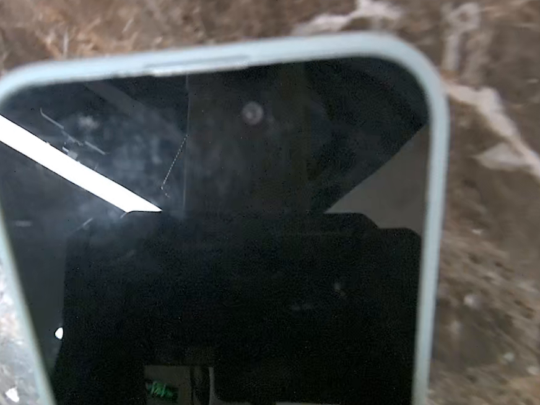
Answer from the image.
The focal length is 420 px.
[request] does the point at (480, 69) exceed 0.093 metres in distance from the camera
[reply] Yep
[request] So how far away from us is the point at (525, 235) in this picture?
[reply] 0.139 metres
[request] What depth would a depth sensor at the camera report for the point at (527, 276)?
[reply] 0.139 metres
